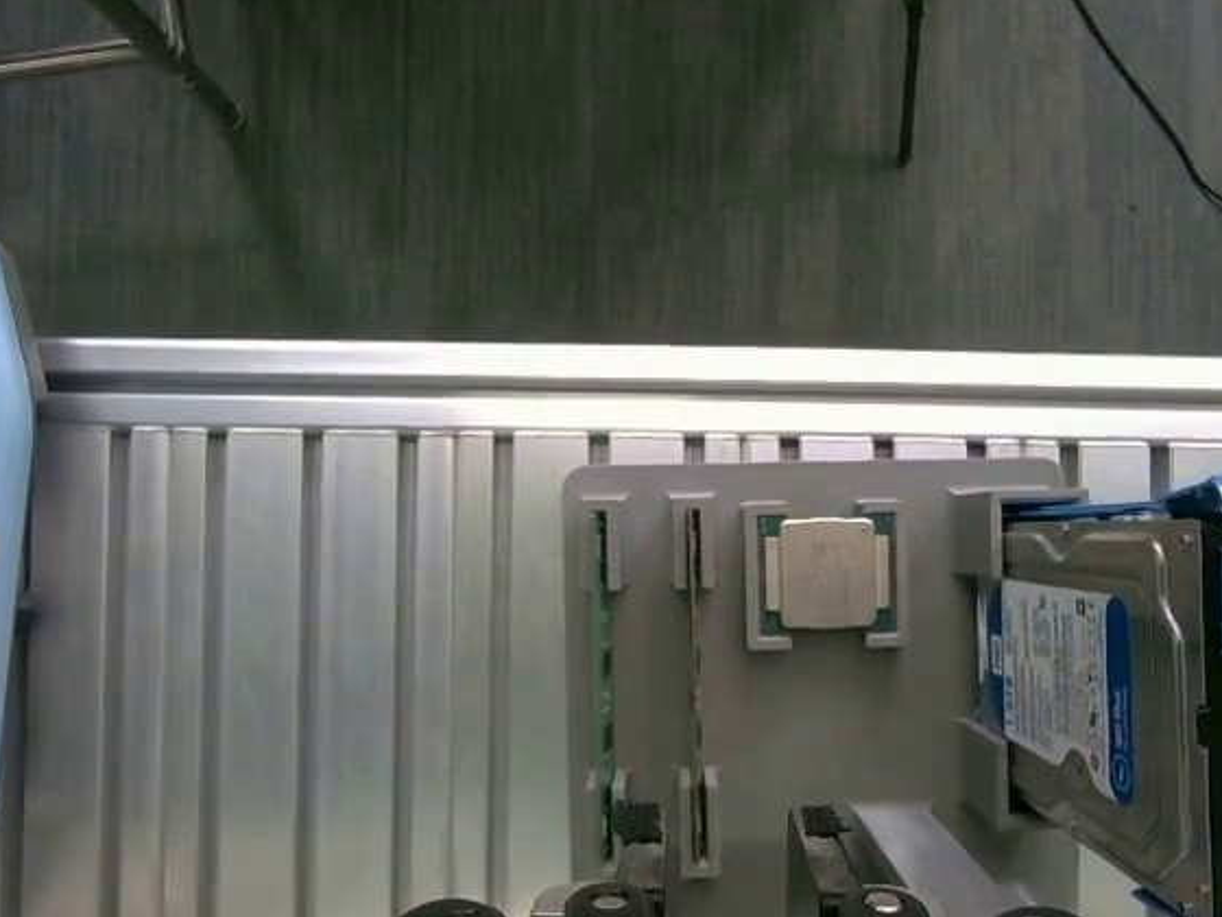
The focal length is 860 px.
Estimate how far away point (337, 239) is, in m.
1.183
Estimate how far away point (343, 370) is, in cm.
35.8
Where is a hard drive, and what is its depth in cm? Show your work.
Pixel: (1140, 730)
Edges: (1128, 521), (1141, 885)
Size in pixels = sqrt((1141 - 1128)**2 + (885 - 521)**2) = 364 px
Actual size ~ 10.0 cm
Depth = focal length * actual size / size in pixels = 860 * 10.0 / 364 = 23.6 cm
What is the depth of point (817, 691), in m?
0.351
